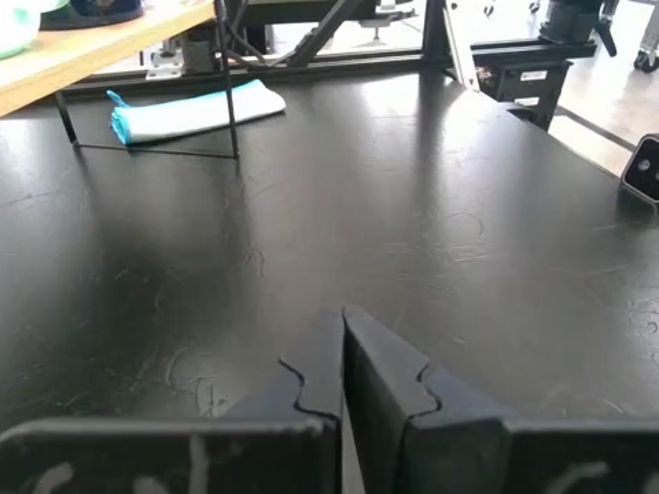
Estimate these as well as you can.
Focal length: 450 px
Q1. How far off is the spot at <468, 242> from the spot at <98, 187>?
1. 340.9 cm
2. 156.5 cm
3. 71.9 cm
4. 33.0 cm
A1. 4

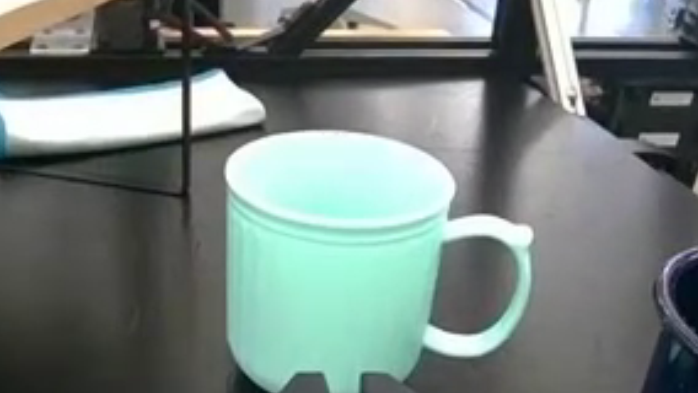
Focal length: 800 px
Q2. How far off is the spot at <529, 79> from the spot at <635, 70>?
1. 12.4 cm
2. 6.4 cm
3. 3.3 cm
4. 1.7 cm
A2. 1

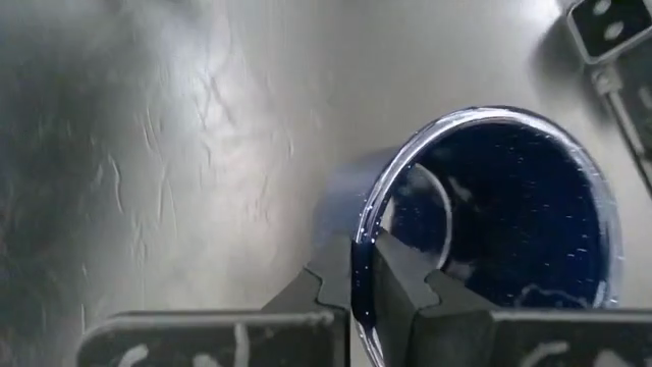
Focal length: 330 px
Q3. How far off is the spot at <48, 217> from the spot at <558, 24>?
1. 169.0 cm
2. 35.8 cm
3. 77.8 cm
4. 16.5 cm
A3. 2

